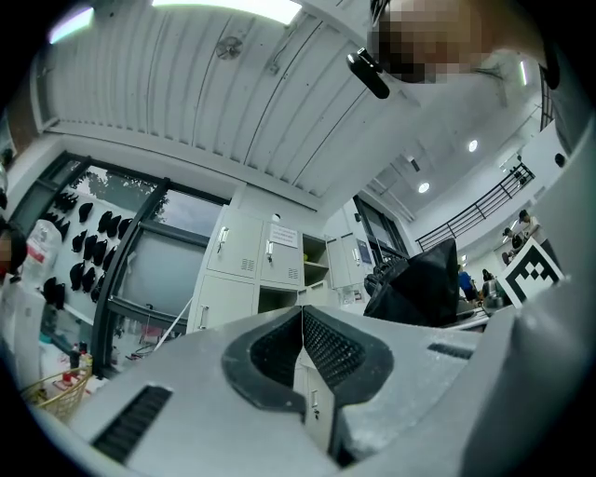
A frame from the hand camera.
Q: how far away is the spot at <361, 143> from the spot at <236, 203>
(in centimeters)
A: Approximately 167.3 cm.
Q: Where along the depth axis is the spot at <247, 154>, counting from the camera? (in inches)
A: Approximately 63.1 in.
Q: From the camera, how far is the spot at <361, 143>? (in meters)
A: Approximately 1.462 m.
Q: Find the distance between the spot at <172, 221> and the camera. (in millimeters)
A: Approximately 1325 mm.
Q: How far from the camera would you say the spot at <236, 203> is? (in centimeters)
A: Approximately 149.8 cm.
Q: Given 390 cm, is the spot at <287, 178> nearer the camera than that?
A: Yes.
